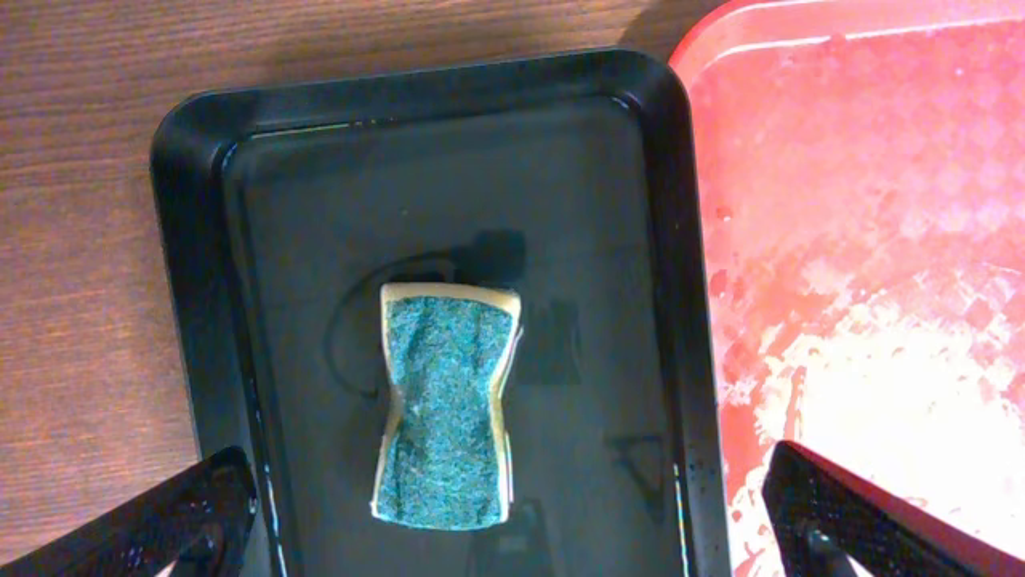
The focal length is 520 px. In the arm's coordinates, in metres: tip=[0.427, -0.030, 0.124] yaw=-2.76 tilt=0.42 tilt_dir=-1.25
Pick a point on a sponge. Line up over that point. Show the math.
Sponge: at (450, 322)
Going straight down, the gripper lands at: (504, 366)
Offset right in the image ≈ -0.020 m
Offset up in the image ≈ 0.018 m
Image right, in the arm's axes = (cos(yaw), sin(yaw)) = (cos(-2.76), sin(-2.76)) = (-0.928, -0.372)
Image up, in the arm's axes = (-sin(yaw), cos(yaw)) = (0.372, -0.928)
Move = offset right × image right + offset up × image up = -0.020 × (-0.928, -0.372) + 0.018 × (0.372, -0.928) = (0.025, -0.009) m
New position = tip + move = (0.427, -0.030) + (0.025, -0.009) = (0.452, -0.039) m
Length of the move = √(0.025² + (-0.009)²) = 0.027 m
Already lined up (within 0.02 m)? 0.027 ≥ 0.02, so no
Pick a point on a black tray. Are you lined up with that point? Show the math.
Black tray: at (492, 175)
Going straight down, the gripper lands at: (504, 366)
Offset right in the image ≈ -0.005 m
Offset up in the image ≈ 0.078 m
Image right, in the arm's axes = (cos(yaw), sin(yaw)) = (cos(-2.76), sin(-2.76)) = (-0.928, -0.372)
Image up, in the arm's axes = (-sin(yaw), cos(yaw)) = (0.372, -0.928)
Move = offset right × image right + offset up × image up = -0.005 × (-0.928, -0.372) + 0.078 × (0.372, -0.928) = (0.034, -0.071) m
New position = tip + move = (0.427, -0.030) + (0.034, -0.071) = (0.461, -0.101) m
Length of the move = √(0.034² + (-0.071)²) = 0.079 m
Lined up (within 0.02 m)? 0.079 ≥ 0.02, so no
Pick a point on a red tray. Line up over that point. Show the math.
Red tray: at (859, 93)
Going straight down, the gripper lands at: (504, 366)
Offset right in the image ≈ 0.156 m
Offset up in the image ≈ 0.116 m
Image right, in the arm's axes = (cos(yaw), sin(yaw)) = (cos(-2.76), sin(-2.76)) = (-0.928, -0.372)
Image up, in the arm's axes = (-sin(yaw), cos(yaw)) = (0.372, -0.928)
Move = offset right × image right + offset up × image up = 0.156 × (-0.928, -0.372) + 0.116 × (0.372, -0.928) = (-0.102, -0.166) m
New position = tip + move = (0.427, -0.030) + (-0.102, -0.166) = (0.325, -0.196) m
Length of the move = √((-0.102)² + (-0.166)²) = 0.195 m
Already lined up (within 0.02 m)? 0.195 ≥ 0.02, so no
